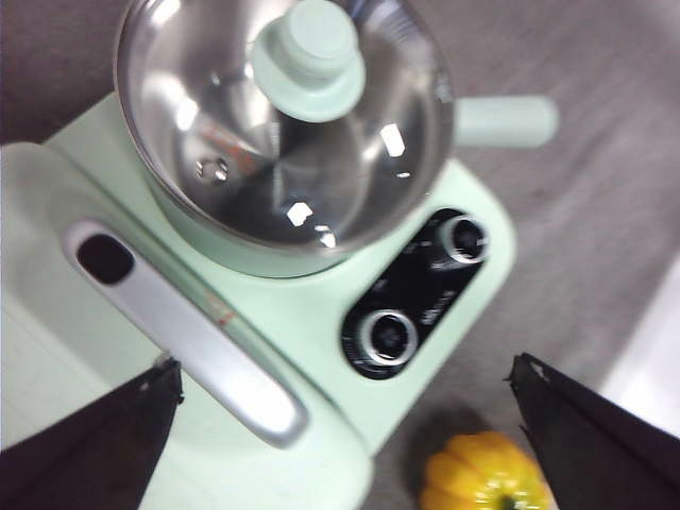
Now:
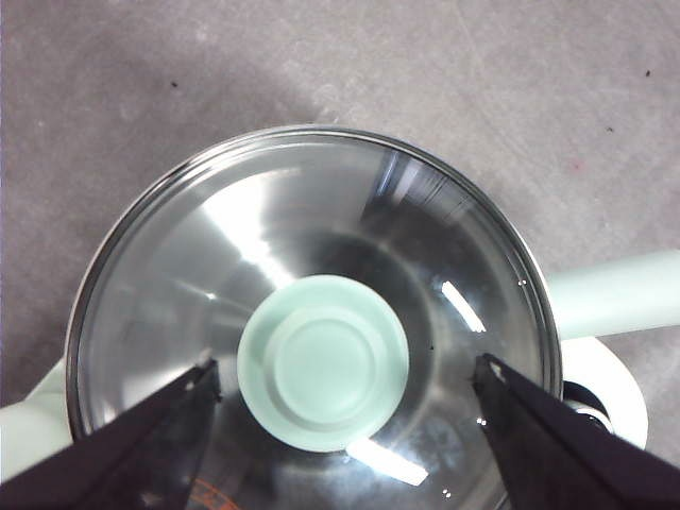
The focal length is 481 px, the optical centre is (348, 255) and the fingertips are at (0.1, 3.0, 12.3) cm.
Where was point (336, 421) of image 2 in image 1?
[328, 57]
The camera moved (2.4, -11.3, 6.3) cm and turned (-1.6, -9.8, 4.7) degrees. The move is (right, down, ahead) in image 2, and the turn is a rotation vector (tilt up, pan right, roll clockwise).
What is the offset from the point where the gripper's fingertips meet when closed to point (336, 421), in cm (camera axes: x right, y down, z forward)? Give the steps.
In image 1: (328, 57)
Lens distortion: small
With the camera's turn undone = (328, 57) rotated by (1.6, 9.8, -4.7) degrees = (394, 39)
Shift in y = 39 - 421 = -382 px
Pixels from centre = 39 - 255 = -216 px
Depth = (focal length · move down - pixels from centre · move ahead) / shift = (481 · (-11.3) - (-216) · 6.3) / (-382) = (-5435.3 - (-1360.8)) / (-382) = -4074.5 / (-382) = 10.7 cm
Right of the camera = (x - centre x) · depth / focal length = (336 - 348) · 10.7 / 481 = -0.3 cm
Down from the camera = (y - centre y) · depth / focal length = (421 - 255) · 10.7 / 481 = 3.7 cm
From the fingertips = (right, down, depth) - fingertips = (-0.3, 3.7, 10.7) - (0.1, 3.0, 12.3) = (-0.4, 0.7, -1.6) cm
Between the fingers? yes
